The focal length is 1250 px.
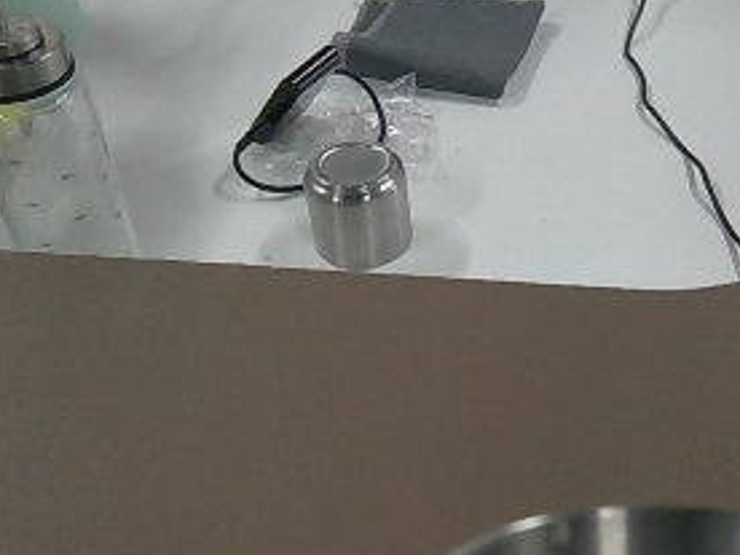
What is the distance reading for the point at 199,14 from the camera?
37.76 inches

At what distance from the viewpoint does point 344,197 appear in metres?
0.694

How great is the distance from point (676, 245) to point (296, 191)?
23.2cm

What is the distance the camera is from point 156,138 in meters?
0.839

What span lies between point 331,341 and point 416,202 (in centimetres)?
25.2

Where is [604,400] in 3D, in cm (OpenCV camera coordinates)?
(9.1, 4.8, 48.0)

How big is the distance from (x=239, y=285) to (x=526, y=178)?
270 mm

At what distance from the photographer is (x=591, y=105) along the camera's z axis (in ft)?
2.703

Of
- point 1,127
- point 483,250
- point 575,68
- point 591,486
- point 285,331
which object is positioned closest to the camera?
point 591,486

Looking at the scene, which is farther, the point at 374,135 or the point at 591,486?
the point at 374,135

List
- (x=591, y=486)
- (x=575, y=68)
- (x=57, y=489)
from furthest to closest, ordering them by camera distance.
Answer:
(x=575, y=68)
(x=57, y=489)
(x=591, y=486)

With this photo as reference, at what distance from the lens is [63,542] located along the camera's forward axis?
0.457 meters

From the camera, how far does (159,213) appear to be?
2.550 ft

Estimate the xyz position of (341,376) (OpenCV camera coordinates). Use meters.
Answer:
(-0.011, 0.040, 0.507)

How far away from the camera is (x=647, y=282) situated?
0.684m

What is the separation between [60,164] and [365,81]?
0.930ft

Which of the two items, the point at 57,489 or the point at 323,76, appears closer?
the point at 57,489

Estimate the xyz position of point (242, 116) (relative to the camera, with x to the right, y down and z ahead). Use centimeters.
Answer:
(-8.2, -10.6, 84.9)

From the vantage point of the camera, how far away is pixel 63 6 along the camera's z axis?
30.40 inches

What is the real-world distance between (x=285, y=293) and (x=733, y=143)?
361 millimetres

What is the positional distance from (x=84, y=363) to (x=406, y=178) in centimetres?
24.8

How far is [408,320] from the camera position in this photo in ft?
1.730

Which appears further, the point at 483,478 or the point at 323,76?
the point at 323,76
